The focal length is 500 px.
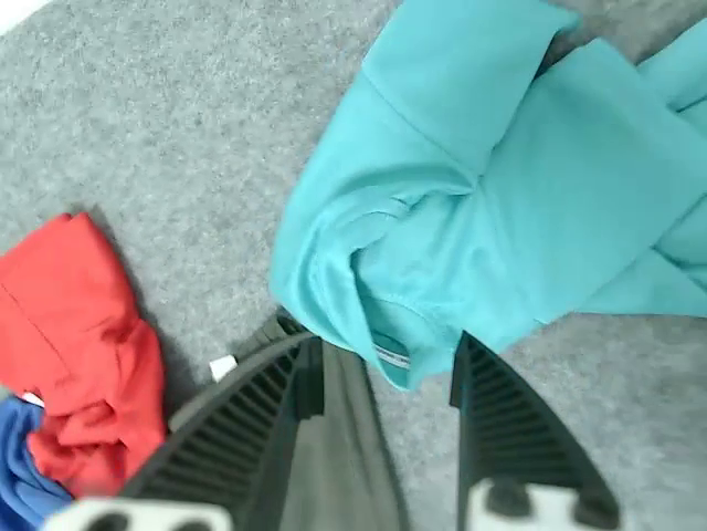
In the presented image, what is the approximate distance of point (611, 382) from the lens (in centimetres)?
24.0

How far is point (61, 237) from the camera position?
1.041ft

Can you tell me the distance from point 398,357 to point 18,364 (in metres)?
0.246

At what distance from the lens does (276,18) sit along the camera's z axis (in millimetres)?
287

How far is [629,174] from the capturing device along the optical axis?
21.7 centimetres

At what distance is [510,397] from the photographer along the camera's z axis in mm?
103

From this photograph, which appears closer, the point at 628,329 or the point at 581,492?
the point at 581,492

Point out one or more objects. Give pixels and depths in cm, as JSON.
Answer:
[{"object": "teal shirt", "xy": [497, 198], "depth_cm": 23.3}, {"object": "olive shirt", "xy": [330, 465], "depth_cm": 26.9}]

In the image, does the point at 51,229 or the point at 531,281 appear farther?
the point at 51,229

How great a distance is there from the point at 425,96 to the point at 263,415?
17.7 cm

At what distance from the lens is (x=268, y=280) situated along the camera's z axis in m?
0.292

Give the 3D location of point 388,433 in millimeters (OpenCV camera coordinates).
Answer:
(20, 91, 273)

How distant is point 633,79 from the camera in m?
0.212

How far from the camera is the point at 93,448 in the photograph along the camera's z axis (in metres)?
0.288

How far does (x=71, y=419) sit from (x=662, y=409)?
12.32 inches

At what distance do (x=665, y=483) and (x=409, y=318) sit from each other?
0.142 m

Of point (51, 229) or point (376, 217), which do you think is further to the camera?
point (51, 229)

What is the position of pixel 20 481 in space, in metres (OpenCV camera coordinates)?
(-0.190, 0.123, 0.285)
